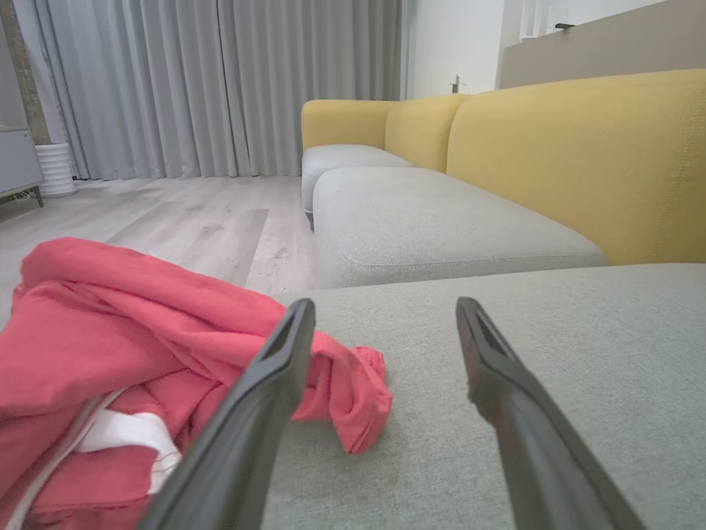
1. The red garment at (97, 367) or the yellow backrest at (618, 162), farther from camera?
yellow backrest
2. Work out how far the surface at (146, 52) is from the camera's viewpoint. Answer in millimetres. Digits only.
3010
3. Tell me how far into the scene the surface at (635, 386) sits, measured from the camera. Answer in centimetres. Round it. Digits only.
24
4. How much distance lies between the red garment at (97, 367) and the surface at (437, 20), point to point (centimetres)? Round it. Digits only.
280
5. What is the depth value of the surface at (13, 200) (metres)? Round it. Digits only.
2.51
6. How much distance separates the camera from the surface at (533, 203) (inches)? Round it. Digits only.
38
